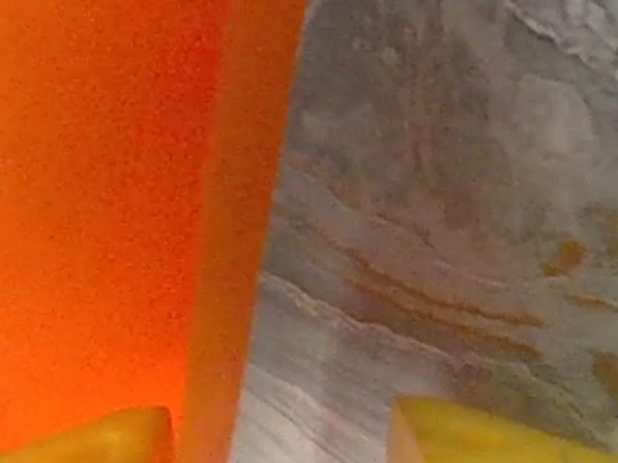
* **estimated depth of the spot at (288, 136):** 11 cm
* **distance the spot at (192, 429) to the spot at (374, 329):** 4 cm
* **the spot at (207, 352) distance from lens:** 12 cm
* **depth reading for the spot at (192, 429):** 13 cm
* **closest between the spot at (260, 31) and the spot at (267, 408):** the spot at (260, 31)
